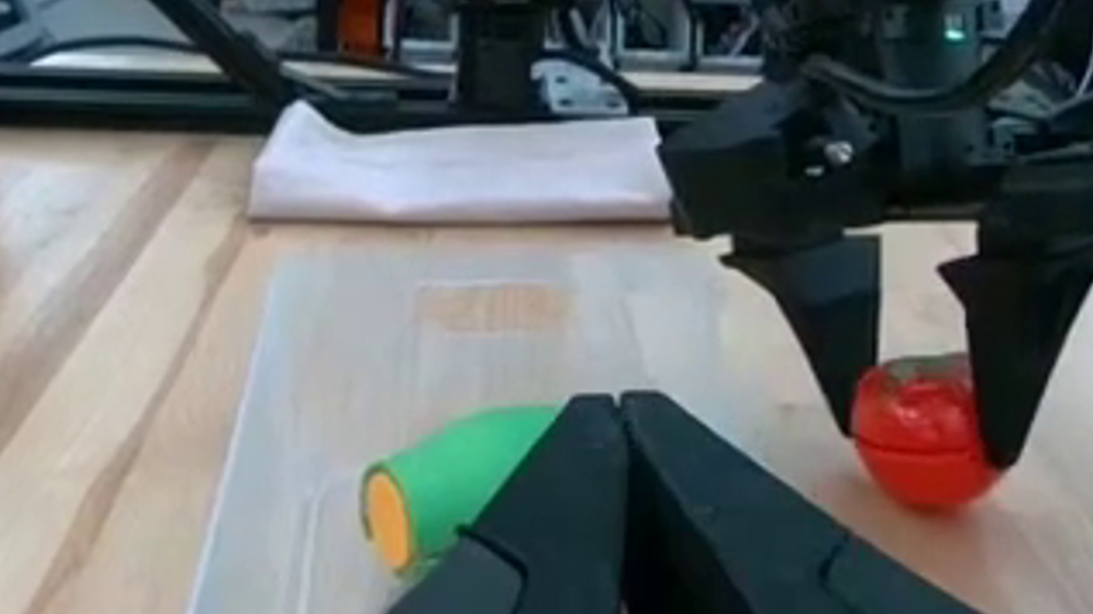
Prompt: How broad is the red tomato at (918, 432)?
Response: Approximately 3.7cm.

